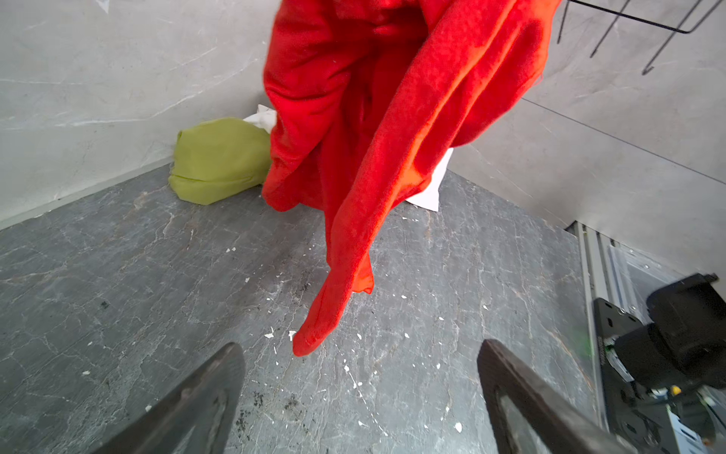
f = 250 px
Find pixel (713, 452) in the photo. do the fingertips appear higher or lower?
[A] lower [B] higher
B

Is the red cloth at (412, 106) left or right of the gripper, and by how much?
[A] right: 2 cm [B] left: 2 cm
A

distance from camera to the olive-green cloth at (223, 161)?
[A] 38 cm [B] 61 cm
A

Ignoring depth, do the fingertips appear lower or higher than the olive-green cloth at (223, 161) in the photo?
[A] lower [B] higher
A

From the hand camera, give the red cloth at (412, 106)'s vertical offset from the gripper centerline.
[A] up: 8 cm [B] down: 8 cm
A

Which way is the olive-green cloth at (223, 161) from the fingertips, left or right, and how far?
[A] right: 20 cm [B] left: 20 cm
B

